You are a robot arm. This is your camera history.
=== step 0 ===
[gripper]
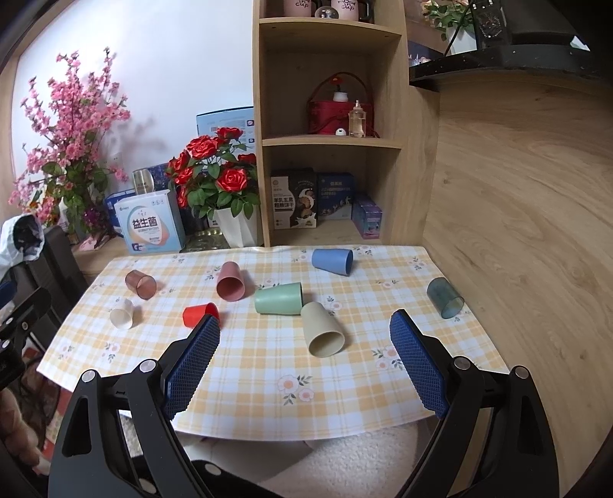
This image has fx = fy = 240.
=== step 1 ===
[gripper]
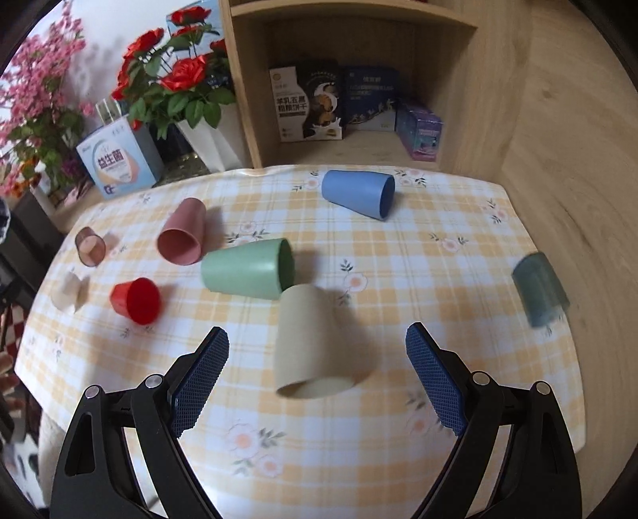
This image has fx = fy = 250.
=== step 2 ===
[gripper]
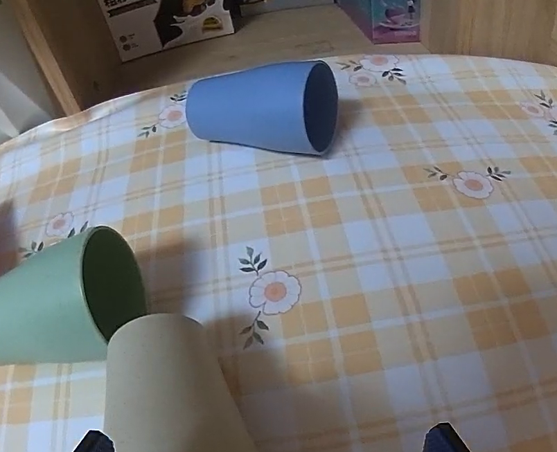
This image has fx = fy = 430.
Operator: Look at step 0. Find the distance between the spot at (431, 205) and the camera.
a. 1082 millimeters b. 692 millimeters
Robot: b
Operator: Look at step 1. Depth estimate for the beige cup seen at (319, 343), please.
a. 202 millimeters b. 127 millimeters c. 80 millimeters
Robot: a
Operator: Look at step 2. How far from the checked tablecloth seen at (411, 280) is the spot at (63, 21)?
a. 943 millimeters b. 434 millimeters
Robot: b
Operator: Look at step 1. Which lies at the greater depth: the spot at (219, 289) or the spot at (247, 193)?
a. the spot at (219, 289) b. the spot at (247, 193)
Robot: b
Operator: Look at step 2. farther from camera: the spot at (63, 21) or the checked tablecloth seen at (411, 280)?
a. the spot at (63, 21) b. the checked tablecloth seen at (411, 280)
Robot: a
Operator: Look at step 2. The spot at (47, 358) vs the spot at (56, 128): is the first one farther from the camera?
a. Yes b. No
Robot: b
